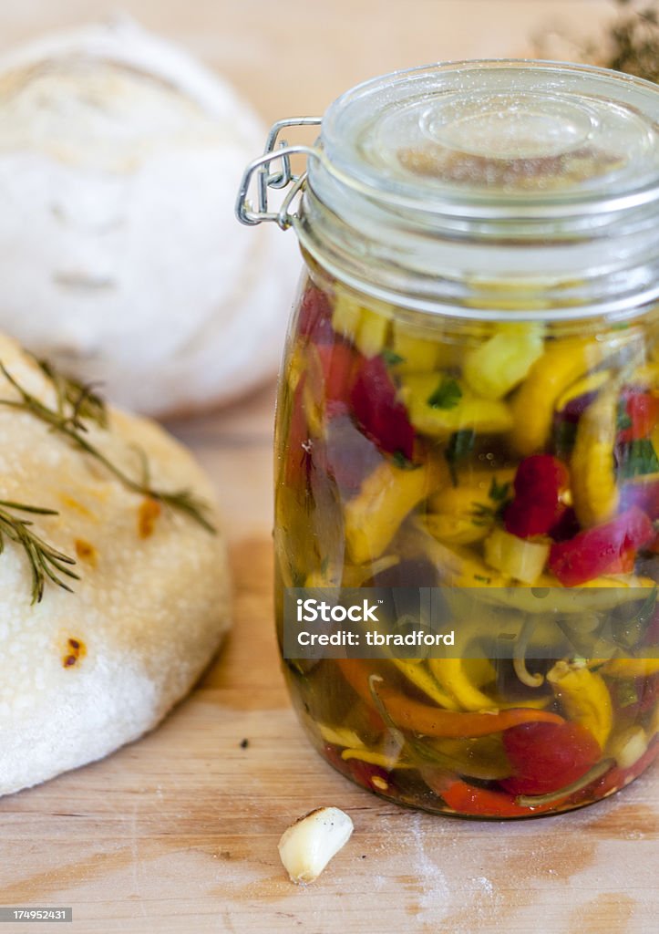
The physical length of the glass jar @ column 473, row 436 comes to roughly 17.0 cm.
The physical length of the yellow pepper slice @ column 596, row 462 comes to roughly 3.0 cm.
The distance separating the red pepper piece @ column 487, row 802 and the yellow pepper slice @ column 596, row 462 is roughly 9.9 cm.
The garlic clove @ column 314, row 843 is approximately 1.3 cm in width.
